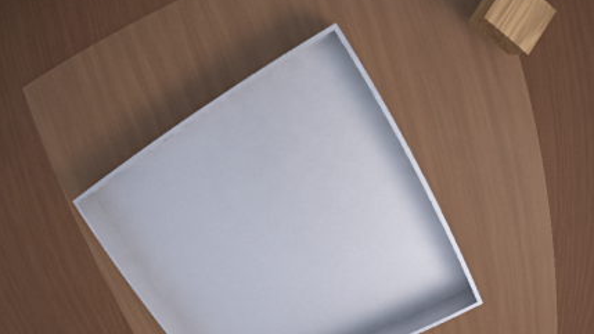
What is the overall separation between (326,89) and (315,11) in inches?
1.47

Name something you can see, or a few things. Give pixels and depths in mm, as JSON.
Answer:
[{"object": "cube", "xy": [513, 15], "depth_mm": 158}, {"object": "tray", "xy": [283, 225], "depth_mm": 218}]

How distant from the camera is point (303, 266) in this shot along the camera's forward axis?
8.78 inches

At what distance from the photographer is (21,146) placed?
0.231m

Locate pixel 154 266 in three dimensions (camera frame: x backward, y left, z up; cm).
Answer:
(-23.5, 8.3, -5.8)

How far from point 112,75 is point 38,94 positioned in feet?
0.184

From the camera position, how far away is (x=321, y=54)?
0.194 m

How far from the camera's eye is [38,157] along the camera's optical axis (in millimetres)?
231

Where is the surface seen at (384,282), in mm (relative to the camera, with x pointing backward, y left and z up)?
(-220, -47, -61)

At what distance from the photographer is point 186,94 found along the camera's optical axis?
21.0 cm

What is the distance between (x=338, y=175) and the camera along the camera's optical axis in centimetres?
20.8

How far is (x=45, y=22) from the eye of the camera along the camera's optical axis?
20.9 centimetres

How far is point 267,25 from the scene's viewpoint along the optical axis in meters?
0.196
